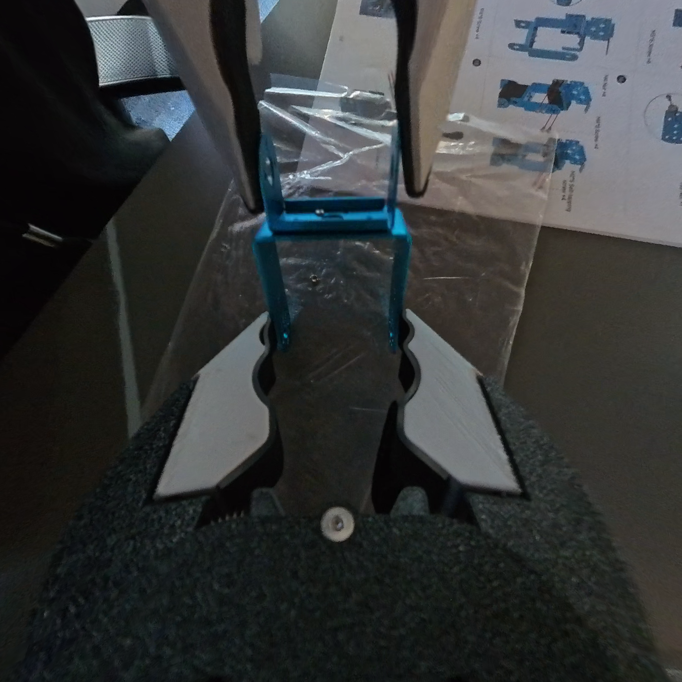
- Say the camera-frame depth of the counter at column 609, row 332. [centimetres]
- The depth is 15.0 cm.
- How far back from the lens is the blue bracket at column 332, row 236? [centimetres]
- It's roughly 10.2 cm from the lens.
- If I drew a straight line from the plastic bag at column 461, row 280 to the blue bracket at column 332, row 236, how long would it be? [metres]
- 0.089 m
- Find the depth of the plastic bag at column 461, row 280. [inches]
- Approximately 6.2 in.
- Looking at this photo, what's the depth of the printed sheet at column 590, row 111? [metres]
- 0.170 m from the camera.
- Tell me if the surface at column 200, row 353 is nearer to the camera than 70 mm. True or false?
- False.
